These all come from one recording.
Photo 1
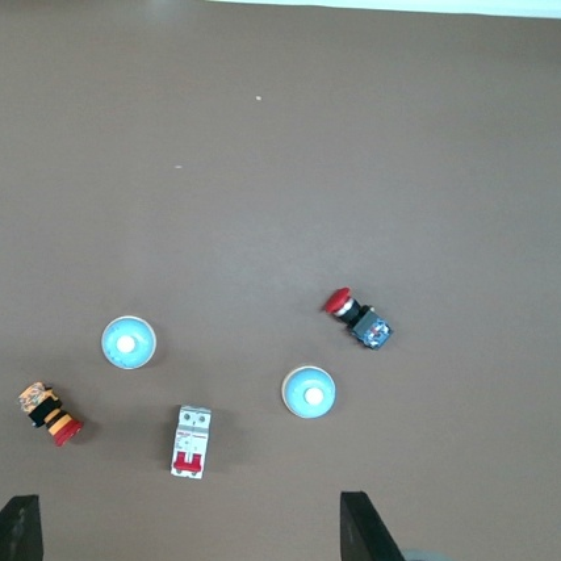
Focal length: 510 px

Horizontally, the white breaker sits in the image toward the left.
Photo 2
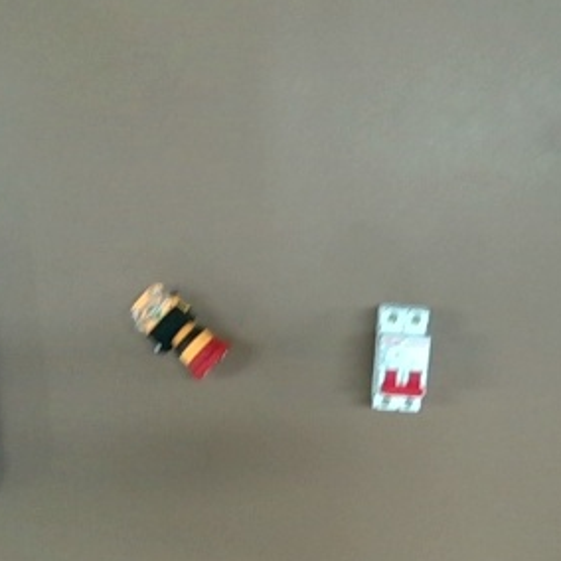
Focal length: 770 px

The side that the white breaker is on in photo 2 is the right.
